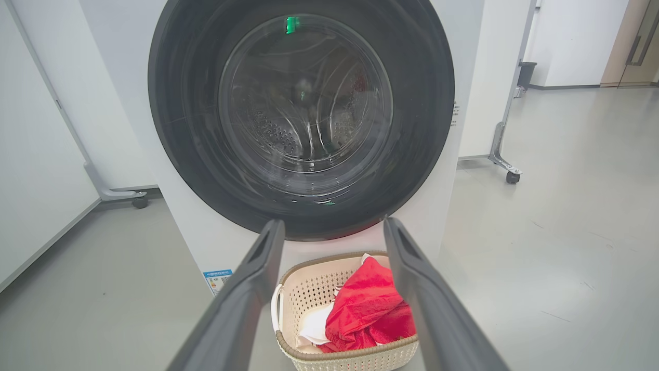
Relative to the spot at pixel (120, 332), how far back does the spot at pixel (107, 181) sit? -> About 371 millimeters
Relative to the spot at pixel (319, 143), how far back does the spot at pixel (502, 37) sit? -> About 457 millimeters
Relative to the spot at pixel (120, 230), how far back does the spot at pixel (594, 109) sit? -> About 1137 millimeters
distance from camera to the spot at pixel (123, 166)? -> About 894 millimeters
